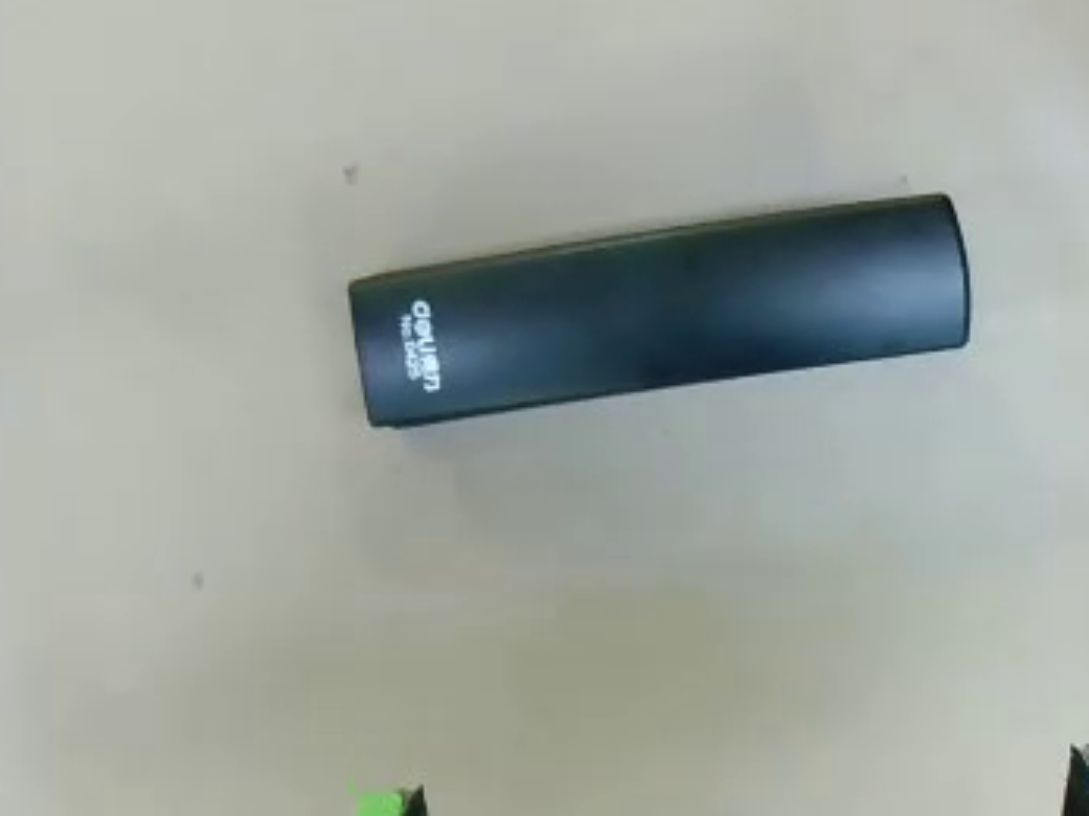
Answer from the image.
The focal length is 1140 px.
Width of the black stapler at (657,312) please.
around 2.7 cm

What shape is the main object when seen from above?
A long, narrow rectangle

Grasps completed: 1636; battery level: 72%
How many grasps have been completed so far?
So far, 1636 grasps have been completed.

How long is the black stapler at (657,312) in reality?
around 11.1 cm

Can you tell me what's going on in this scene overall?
A dark, elongated object that looks like a stapler lies at a slight tilt on a plain, pale surface with a few small specks. At the bottom edge, there is a bit of bright green and a dark tip, with another dark tip at the lower right, probably parts of the gripper.

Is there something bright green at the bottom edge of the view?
Yes, a small bit of bright green shows at the bottom edge.

